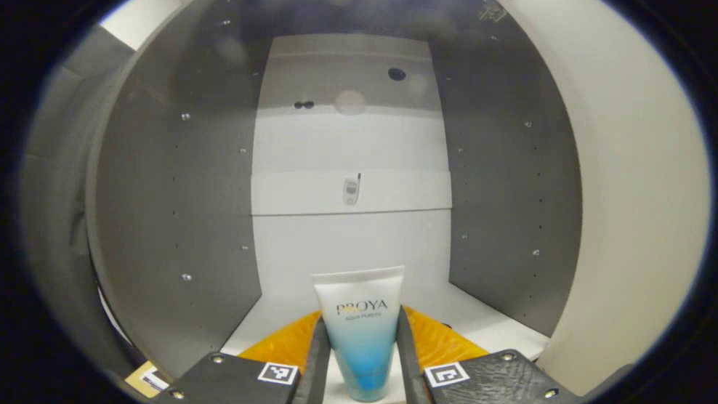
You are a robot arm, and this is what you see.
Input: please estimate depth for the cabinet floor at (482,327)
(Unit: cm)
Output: 23.9 centimetres
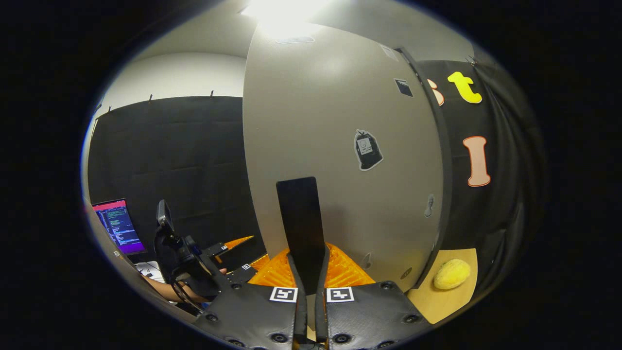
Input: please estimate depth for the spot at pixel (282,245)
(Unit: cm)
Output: 13.4 centimetres
